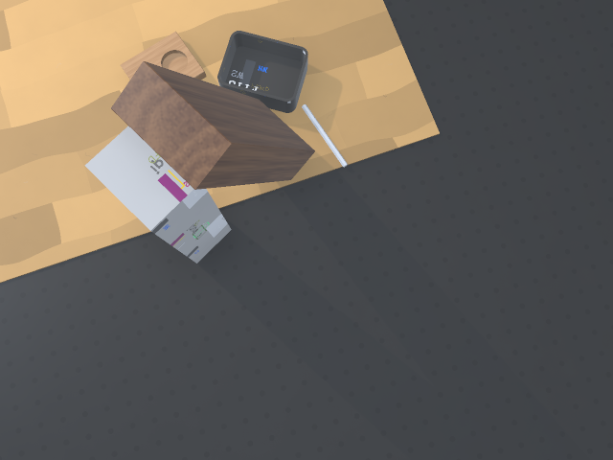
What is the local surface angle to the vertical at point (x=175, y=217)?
0°
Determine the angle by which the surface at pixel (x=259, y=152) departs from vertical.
0°
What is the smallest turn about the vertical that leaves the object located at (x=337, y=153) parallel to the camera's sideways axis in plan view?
57°
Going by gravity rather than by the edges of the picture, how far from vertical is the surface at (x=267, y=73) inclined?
90°
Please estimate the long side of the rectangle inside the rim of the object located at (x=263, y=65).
71 millimetres
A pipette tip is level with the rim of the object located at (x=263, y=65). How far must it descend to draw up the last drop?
23 millimetres
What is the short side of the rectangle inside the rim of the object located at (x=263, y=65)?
53 millimetres
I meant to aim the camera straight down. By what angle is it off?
11°
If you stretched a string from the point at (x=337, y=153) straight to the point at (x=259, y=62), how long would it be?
123 millimetres
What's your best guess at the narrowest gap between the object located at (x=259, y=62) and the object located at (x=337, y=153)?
5 millimetres
